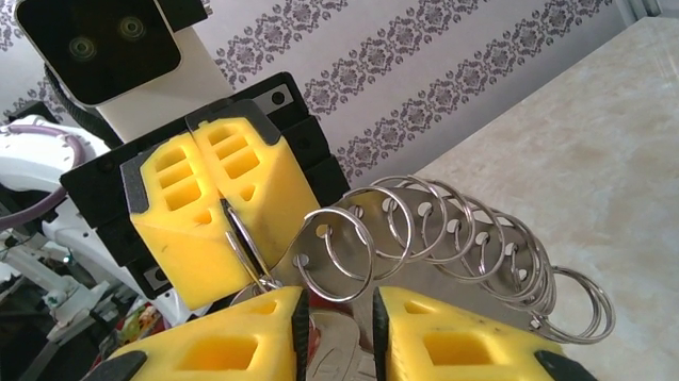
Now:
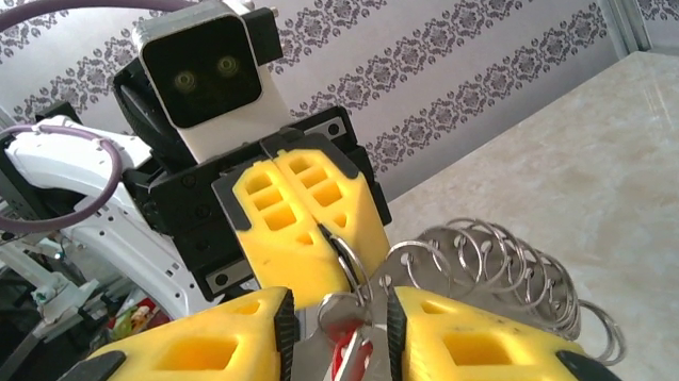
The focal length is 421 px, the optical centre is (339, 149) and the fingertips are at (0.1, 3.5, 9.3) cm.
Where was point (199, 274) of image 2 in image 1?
[136, 268]
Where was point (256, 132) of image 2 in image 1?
[185, 106]
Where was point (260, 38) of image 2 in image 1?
out of view
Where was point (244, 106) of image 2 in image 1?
[162, 77]
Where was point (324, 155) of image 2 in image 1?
[248, 123]
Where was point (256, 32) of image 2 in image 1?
out of view
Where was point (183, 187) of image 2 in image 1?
[100, 172]
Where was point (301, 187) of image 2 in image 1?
[213, 159]
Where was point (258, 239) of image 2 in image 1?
[153, 222]
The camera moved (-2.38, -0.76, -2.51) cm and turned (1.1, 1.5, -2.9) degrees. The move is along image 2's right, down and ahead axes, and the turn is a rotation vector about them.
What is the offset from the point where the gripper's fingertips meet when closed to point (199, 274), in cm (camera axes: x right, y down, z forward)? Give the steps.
Match in image 1: (136, 268)
Lens distortion: small
Corrected for the turn = (136, 268) rotated by (-1.1, -1.5, 2.9) degrees = (115, 267)
Disparity in x = 115 - 199 = -84 px
Pixels from centre = 115 - 339 = -224 px
Depth = (focal length * move right - pixels from centre * move ahead) / disparity = (421 * (-2.38) - (-224) * (-2.51)) / (-84) = (-1001.98 - 562.24) / (-84) = -1564.22 / (-84) = 18.6 cm
Right of the camera = (x - centre x) * depth / focal length = (199 - 339) * 18.6 / 421 = -6.2 cm
Down from the camera = (y - centre y) * depth / focal length = (274 - 149) * 18.6 / 421 = 5.5 cm
Offset = (right, down, depth) - fingertips = (-6.2, 5.5, 18.6) - (0.1, 3.5, 9.3) = (-6.3, 2.0, 9.3) cm
If I closed now, would that point be between the fingertips? no
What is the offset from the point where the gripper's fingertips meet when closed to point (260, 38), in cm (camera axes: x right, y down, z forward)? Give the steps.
Match in image 1: out of view, so can't triangulate
Depth: about 17.6 cm
Right of the camera = (x - centre x) * depth / focal length = (260 - 339) * 17.6 / 421 = -3.3 cm
Down from the camera = (y - centre y) * depth / focal length = (38 - 149) * 17.6 / 421 = -4.6 cm
Offset = (right, down, depth) - fingertips = (-3.3, -4.6, 17.6) - (0.1, 3.5, 9.3) = (-3.4, -8.1, 8.3) cm
If I closed now, would that point be between the fingertips? no
